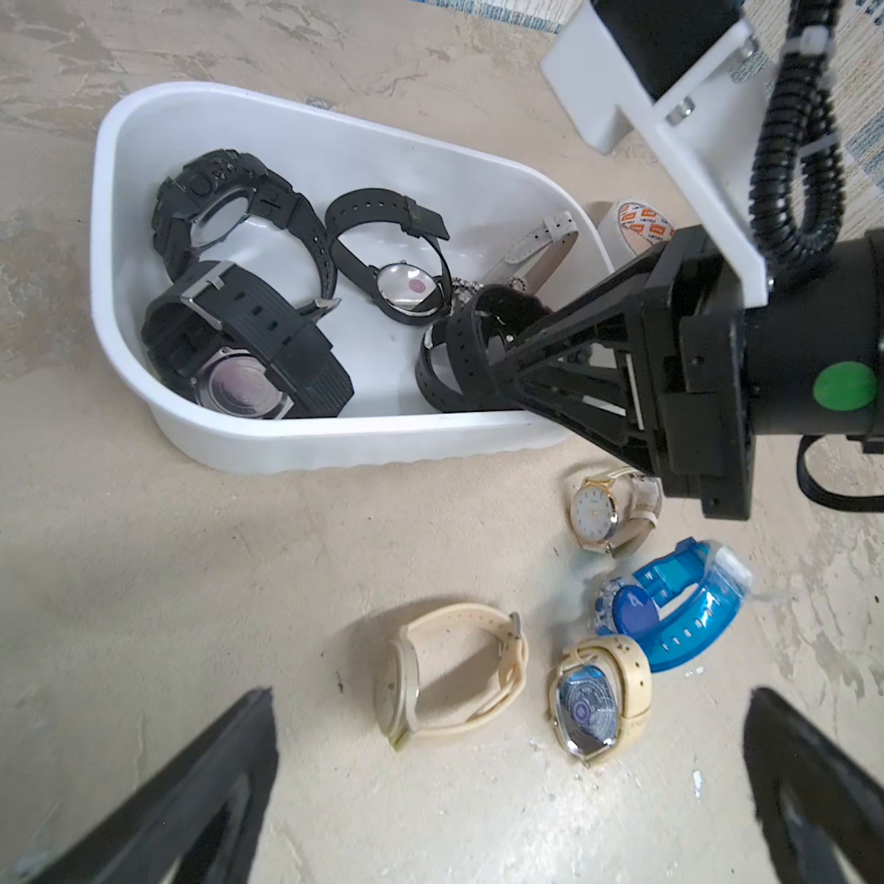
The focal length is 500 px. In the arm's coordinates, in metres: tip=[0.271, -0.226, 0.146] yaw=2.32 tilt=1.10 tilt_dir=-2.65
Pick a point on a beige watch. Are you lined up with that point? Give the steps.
Beige watch: at (397, 679)
Going straight down, the gripper lands at: (379, 735)
Gap right in the picture ~ 0.002 m
Gap up in the picture ~ 0.016 m
Picture right, in the arm's axes = (cos(yaw), sin(yaw)) = (cos(2.32), sin(2.32)) = (-0.681, 0.732)
Picture up, in the arm's axes = (-sin(yaw), cos(yaw)) = (-0.732, -0.681)
Move = gap right * picture right + gap up * picture up = 0.002 * (-0.681, 0.732) + 0.016 * (-0.732, -0.681) = (-0.013, -0.009) m
Target = tip + move = (0.271, -0.226) + (-0.013, -0.009) = (0.258, -0.235) m
Distance to move = sqrt((-0.013)**2 + (-0.009)**2) = 0.016 m
Lined up (within 0.02 m)? 0.016 < 0.02, so yes
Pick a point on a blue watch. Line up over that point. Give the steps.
Blue watch: at (716, 581)
Going straight down, the gripper lands at: (379, 735)
Gap right in the picture ~ 0.125 m
Gap up in the picture ~ 0.053 m
Picture right, in the arm's axes = (cos(yaw), sin(yaw)) = (cos(2.32), sin(2.32)) = (-0.681, 0.732)
Picture up, in the arm's axes = (-sin(yaw), cos(yaw)) = (-0.732, -0.681)
Move = gap right * picture right + gap up * picture up = 0.125 * (-0.681, 0.732) + 0.053 * (-0.732, -0.681) = (-0.124, 0.055) m
Target = tip + move = (0.271, -0.226) + (-0.124, 0.055) = (0.147, -0.171) m
Distance to move = sqrt((-0.124)**2 + 0.055**2) = 0.136 m
Lined up before the move (within 0.02 m)? 0.136 >= 0.02, so no
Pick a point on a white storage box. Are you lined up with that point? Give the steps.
White storage box: at (176, 121)
Going straight down, the gripper lands at: (379, 735)
Gap right in the picture ~ -0.124 m
Gap up in the picture ~ 0.204 m
Picture right, in the arm's axes = (cos(yaw), sin(yaw)) = (cos(2.32), sin(2.32)) = (-0.681, 0.732)
Picture up, in the arm's axes = (-sin(yaw), cos(yaw)) = (-0.732, -0.681)
Move = gap right * picture right + gap up * picture up = -0.124 * (-0.681, 0.732) + 0.204 * (-0.732, -0.681) = (-0.065, -0.230) m
Target = tip + move = (0.271, -0.226) + (-0.065, -0.230) = (0.206, -0.456) m
Distance to move = sqrt((-0.065)**2 + (-0.230)**2) = 0.239 m
Lined up (within 0.02 m)? 0.239 >= 0.02, so no
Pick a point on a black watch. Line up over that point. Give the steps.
Black watch: at (407, 292)
Going straight down, the gripper lands at: (379, 735)
Gap right in the picture ~ -0.012 m (as if seen from straight overhead; perspective puts the point's pixel right of the landing spot)
Gap up in the picture ~ 0.209 m
Picture right, in the arm's axes = (cos(yaw), sin(yaw)) = (cos(2.32), sin(2.32)) = (-0.681, 0.732)
Picture up, in the arm's axes = (-sin(yaw), cos(yaw)) = (-0.732, -0.681)
Move = gap right * picture right + gap up * picture up = -0.012 * (-0.681, 0.732) + 0.209 * (-0.732, -0.681) = (-0.145, -0.151) m
Target = tip + move = (0.271, -0.226) + (-0.145, -0.151) = (0.126, -0.377) m
Distance to move = sqrt((-0.145)**2 + (-0.151)**2) = 0.209 m
Lined up before the move (within 0.02 m)? 0.209 >= 0.02, so no
